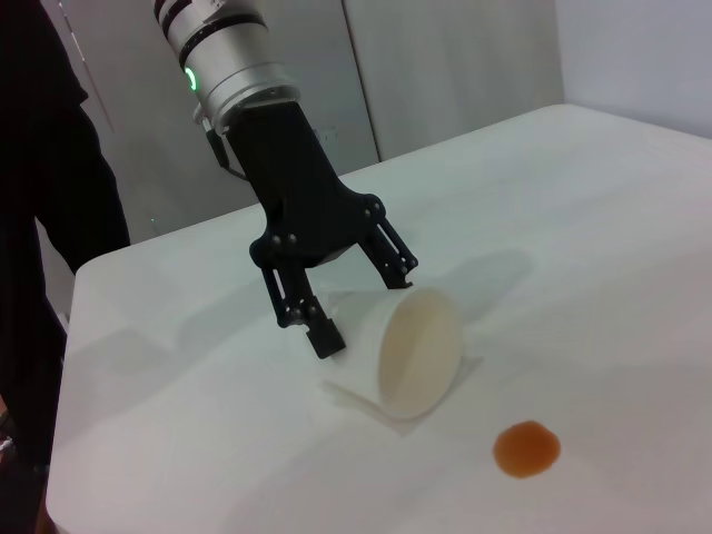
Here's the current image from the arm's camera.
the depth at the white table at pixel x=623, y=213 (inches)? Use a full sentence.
In camera coordinates, the white table at pixel x=623, y=213 has a depth of 21 in.

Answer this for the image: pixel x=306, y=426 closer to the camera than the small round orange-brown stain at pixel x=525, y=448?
No.

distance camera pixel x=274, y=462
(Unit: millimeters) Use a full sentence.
In this image, the depth of pixel x=274, y=462 is roughly 370 mm.

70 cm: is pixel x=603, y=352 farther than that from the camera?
No.

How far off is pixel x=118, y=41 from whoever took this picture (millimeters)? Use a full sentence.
Pixel x=118, y=41 has a depth from the camera of 1827 mm.

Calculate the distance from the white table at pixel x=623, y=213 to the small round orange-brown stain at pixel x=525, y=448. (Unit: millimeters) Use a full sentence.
The estimated distance from the small round orange-brown stain at pixel x=525, y=448 to the white table at pixel x=623, y=213 is 278 mm.

